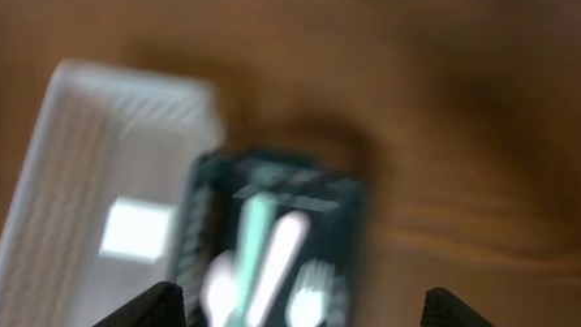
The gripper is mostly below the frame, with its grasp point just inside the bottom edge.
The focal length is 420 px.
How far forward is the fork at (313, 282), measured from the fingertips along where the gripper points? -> Roughly 20.8 cm
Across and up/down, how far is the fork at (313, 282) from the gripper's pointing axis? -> Right 1.0 cm / down 16.5 cm
